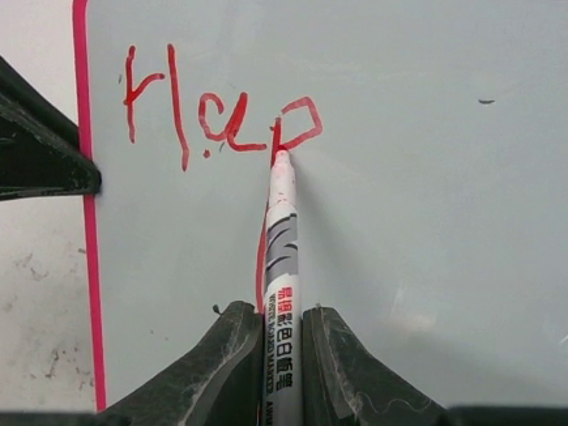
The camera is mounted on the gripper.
the surface at (530,68) distance from lens = 153 millimeters
measured depth of the surface at (383,303) = 190 millimeters
estimated depth of the surface at (331,17) = 176 millimeters
the surface at (251,408) distance from viewpoint = 102 millimeters
the surface at (457,267) distance from viewpoint = 175 millimeters
true distance the surface at (530,68) to the surface at (457,267) = 61 millimeters
